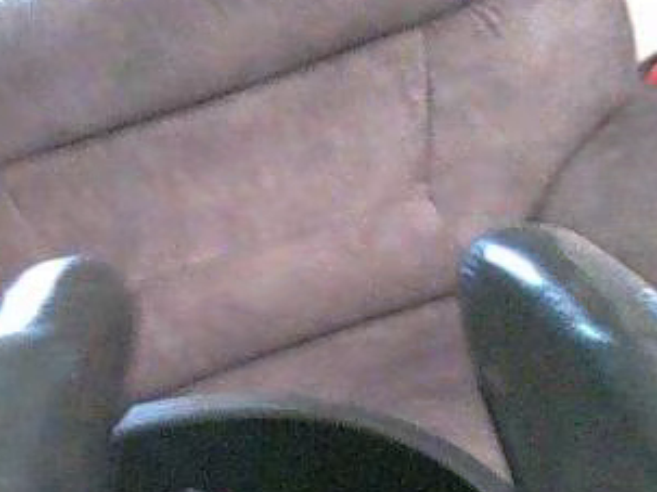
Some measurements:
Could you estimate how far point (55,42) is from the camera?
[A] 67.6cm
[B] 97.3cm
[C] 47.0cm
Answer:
B
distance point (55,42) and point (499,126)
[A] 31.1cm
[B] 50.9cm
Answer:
B
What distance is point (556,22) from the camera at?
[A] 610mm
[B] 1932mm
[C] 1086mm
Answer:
C
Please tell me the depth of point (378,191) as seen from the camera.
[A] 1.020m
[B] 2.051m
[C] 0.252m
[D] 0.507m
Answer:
A
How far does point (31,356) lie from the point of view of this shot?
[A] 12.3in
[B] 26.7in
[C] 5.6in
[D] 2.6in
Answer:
D
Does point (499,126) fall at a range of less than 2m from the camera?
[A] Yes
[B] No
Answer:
A
